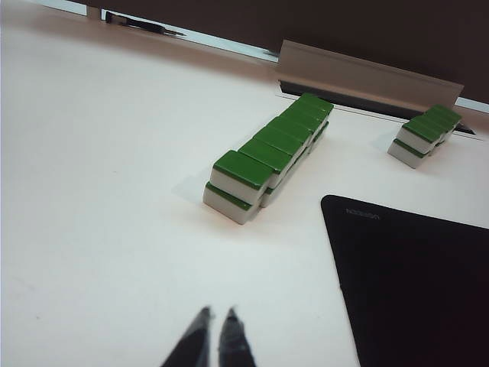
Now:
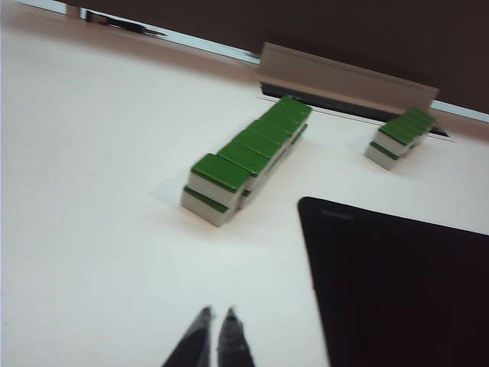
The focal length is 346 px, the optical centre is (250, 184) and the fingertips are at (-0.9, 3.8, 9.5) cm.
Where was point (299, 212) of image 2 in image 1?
[323, 210]
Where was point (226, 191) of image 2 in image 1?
[249, 188]
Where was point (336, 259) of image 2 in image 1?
[363, 259]
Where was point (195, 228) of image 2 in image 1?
[219, 226]
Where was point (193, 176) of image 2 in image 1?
[216, 172]
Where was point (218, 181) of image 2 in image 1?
[241, 178]
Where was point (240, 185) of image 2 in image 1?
[263, 182]
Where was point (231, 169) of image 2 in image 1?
[254, 166]
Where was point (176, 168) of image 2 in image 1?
[198, 165]
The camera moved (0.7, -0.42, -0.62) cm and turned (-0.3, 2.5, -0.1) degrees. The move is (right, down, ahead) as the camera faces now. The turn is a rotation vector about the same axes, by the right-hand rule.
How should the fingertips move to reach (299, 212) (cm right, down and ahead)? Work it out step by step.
Match in image 1: (323, 210)
Lens distortion: small
Without the rotation = (323, 210) rotated by (0.3, -2.5, 0.1) degrees = (307, 208)
Shift in x = 307 - 299 = 8 px, too small to triangulate
Depth ~ 34.6 cm
Right of the camera = (x - centre x) * depth / focal length = (299 - 250) * 34.6 / 346 = 4.9 cm
Down from the camera = (y - centre y) * depth / focal length = (212 - 184) * 34.6 / 346 = 2.8 cm
From the fingertips = (right, down, depth) - fingertips = (4.9, 2.8, 34.6) - (-0.9, 3.8, 9.5) = (5.8, -1.0, 25.1) cm
If I closed now, would that point be between the fingertips? no
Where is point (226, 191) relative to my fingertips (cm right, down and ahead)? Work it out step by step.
Match in image 1: (249, 188)
Lens distortion: small
Without the rotation = (249, 188) rotated by (0.3, -2.5, 0.1) degrees = (234, 186)
Shift in x = 234 - 226 = 8 px, too small to triangulate
Depth ~ 28.0 cm
Right of the camera = (x - centre x) * depth / focal length = (226 - 250) * 28.0 / 346 = -1.9 cm
Down from the camera = (y - centre y) * depth / focal length = (191 - 184) * 28.0 / 346 = 0.6 cm
From the fingertips = (right, down, depth) - fingertips = (-1.9, 0.6, 28.0) - (-0.9, 3.8, 9.5) = (-1.0, -3.2, 18.5) cm
If I closed now, would that point be between the fingertips? no
